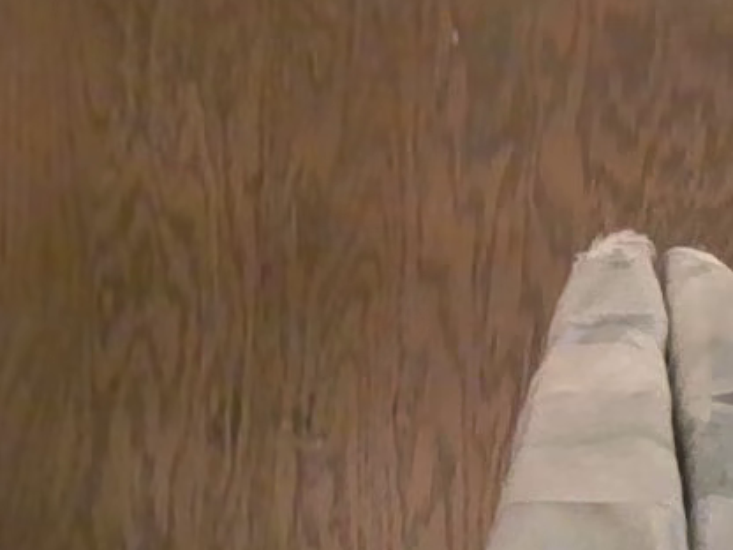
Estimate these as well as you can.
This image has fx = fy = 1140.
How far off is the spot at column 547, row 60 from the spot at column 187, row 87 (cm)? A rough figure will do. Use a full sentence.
The distance of the spot at column 187, row 87 from the spot at column 547, row 60 is about 19 cm.
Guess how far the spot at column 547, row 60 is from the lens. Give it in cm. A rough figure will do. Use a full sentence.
The spot at column 547, row 60 sits 60 cm from the camera.
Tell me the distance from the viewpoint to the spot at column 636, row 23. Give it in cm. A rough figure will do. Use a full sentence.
From the look of it, the spot at column 636, row 23 is 60 cm from the camera.
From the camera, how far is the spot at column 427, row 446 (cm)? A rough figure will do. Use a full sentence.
The spot at column 427, row 446 appears at a camera distance of 59 cm.
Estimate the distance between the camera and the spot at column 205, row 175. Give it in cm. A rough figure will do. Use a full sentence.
The camera sees the spot at column 205, row 175 at a depth of 62 cm.
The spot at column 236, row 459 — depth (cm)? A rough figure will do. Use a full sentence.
The distance between the lens and the spot at column 236, row 459 is 60 cm.
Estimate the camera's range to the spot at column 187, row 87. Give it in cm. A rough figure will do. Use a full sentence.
From the viewpoint of this photo, the spot at column 187, row 87 is 63 cm away.
